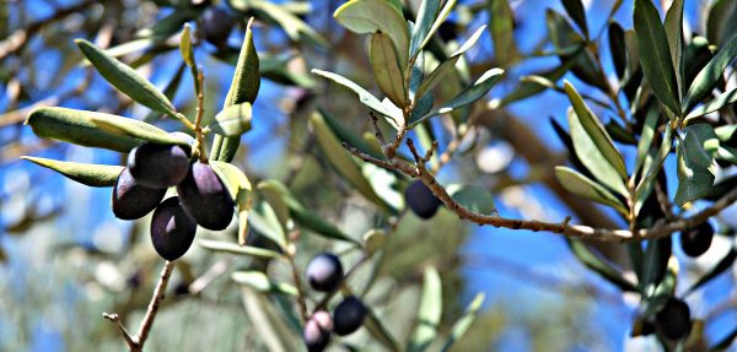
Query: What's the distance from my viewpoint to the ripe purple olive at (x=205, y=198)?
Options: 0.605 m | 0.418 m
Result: 0.418 m
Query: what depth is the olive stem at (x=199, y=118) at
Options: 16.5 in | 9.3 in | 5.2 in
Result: 16.5 in
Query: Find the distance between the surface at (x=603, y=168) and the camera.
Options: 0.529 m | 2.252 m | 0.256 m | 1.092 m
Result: 0.529 m
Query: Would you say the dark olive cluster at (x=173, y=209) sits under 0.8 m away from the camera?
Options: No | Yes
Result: Yes
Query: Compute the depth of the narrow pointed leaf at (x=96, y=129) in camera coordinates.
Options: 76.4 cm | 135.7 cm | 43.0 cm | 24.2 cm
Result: 43.0 cm
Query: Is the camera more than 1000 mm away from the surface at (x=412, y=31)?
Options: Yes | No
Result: No
